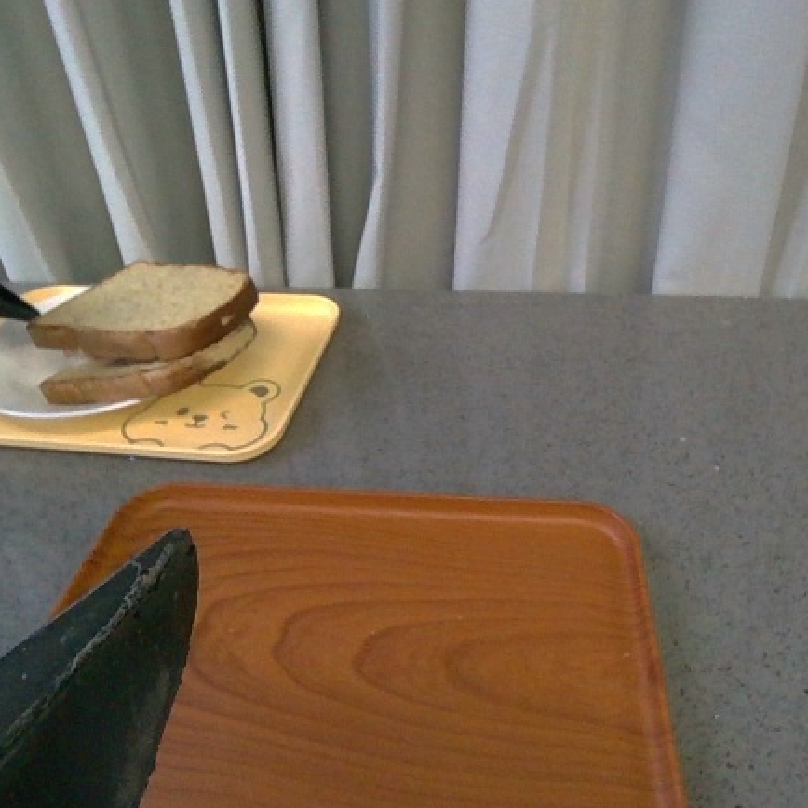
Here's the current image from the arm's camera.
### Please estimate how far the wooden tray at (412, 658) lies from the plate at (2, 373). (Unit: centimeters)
40.5 centimeters

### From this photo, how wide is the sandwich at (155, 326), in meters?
0.148 meters

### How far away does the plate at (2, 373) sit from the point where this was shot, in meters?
0.564 meters

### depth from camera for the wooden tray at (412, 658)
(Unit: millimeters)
367 millimeters

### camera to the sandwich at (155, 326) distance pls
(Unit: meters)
0.506 meters

